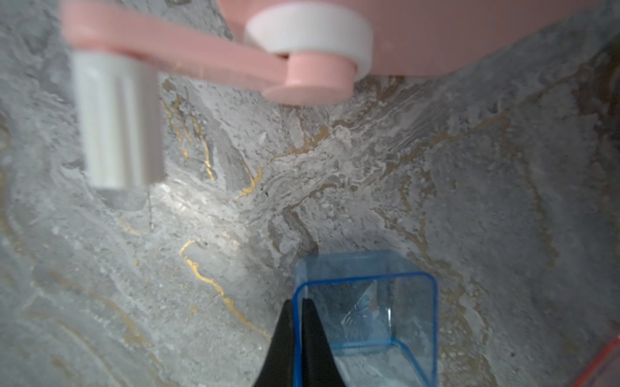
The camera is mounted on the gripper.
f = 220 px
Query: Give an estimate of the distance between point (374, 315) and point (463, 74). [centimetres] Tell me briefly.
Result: The estimated distance from point (463, 74) to point (374, 315) is 10.9 cm.
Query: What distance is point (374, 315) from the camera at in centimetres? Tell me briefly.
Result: The z-distance from the camera to point (374, 315) is 10.7 cm.
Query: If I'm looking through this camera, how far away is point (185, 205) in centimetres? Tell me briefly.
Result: Point (185, 205) has a depth from the camera of 9.5 cm.
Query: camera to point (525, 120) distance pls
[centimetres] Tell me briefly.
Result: Relative to the camera, point (525, 120) sits at a depth of 9.3 cm.
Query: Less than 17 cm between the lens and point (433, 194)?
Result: Yep.
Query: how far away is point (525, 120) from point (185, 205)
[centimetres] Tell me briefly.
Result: The 3D distance between point (185, 205) and point (525, 120) comes to 15.1 cm.
